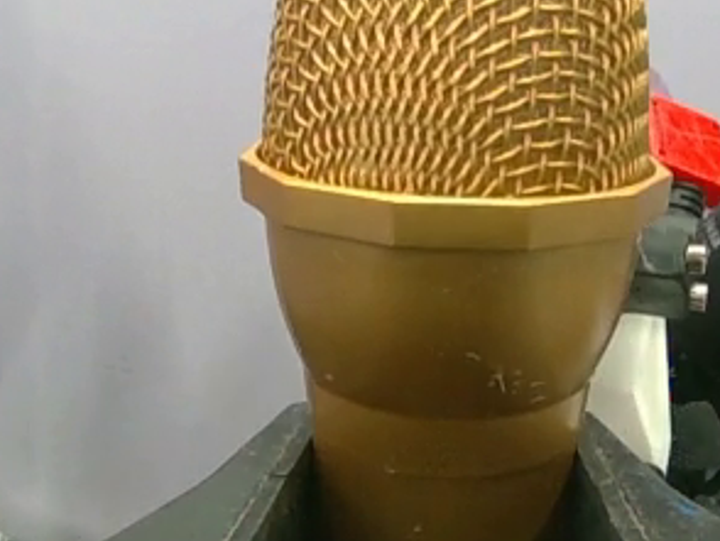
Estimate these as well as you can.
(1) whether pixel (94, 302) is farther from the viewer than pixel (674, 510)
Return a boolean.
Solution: True
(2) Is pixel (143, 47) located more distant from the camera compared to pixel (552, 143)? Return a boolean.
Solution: True
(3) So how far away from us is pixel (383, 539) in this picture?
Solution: The range from the camera to pixel (383, 539) is 4.4 inches.
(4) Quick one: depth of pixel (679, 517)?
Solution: Pixel (679, 517) lies at roughly 3.7 inches from the camera.
